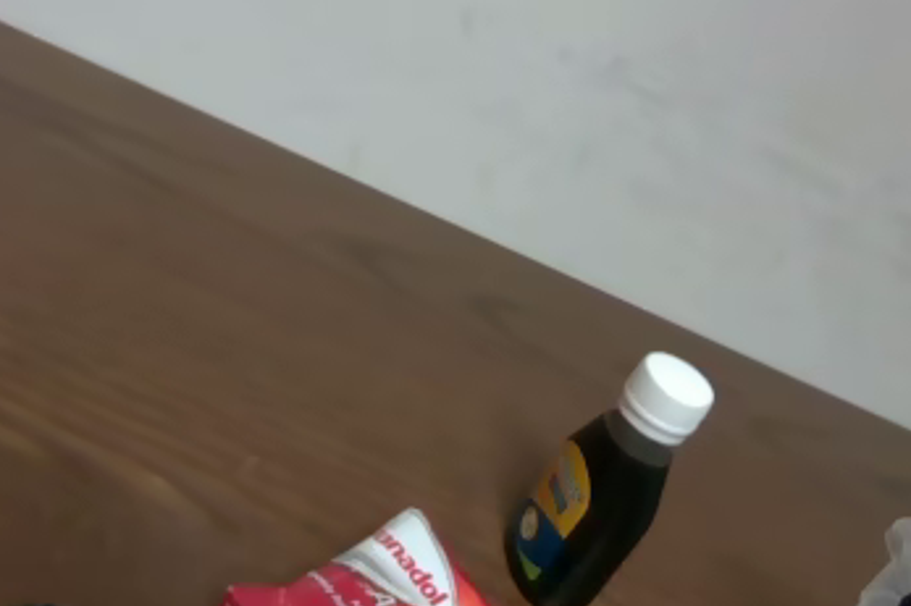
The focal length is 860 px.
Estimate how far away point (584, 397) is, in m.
0.500
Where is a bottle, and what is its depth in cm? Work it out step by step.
Location: (578, 523)
Edge pixels: (562, 447), (652, 516)
Apparent span = sqrt((652 - 562)**2 + (516 - 447)**2) = 113 px
Actual span ~ 4.2 cm
Depth = focal length * actual span / apparent span = 860 * 4.2 / 113 = 32.0 cm
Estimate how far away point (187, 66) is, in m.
0.577
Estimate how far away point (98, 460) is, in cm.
31.6
